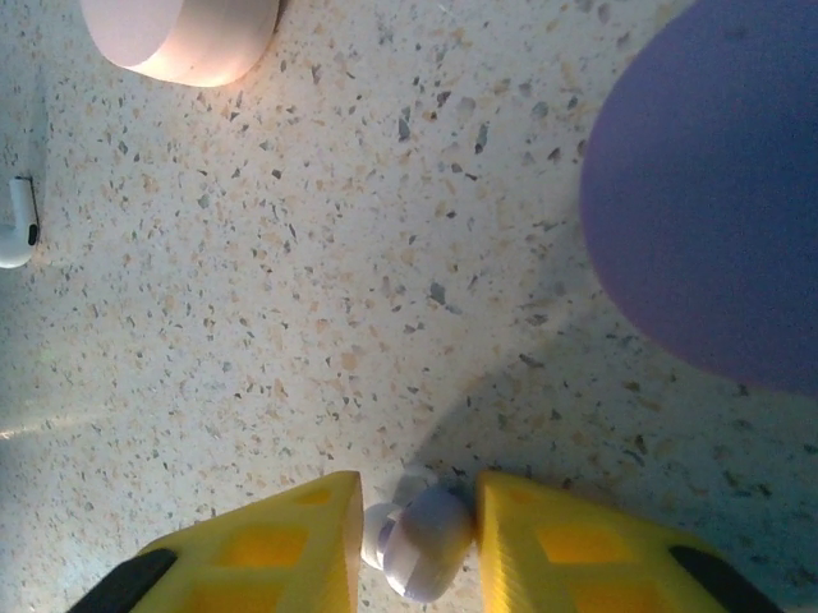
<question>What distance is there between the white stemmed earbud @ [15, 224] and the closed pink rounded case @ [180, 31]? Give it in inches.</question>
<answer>5.2 inches</answer>
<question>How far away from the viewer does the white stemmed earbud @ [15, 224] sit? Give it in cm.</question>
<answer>17.7 centimeters</answer>
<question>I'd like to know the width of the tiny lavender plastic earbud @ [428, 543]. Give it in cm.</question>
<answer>2.0 centimeters</answer>
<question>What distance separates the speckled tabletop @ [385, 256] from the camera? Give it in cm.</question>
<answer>10.0 centimeters</answer>
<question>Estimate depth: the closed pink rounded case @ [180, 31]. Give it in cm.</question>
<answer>9.1 centimeters</answer>
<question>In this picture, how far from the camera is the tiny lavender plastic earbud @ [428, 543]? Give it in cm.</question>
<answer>8.9 centimeters</answer>
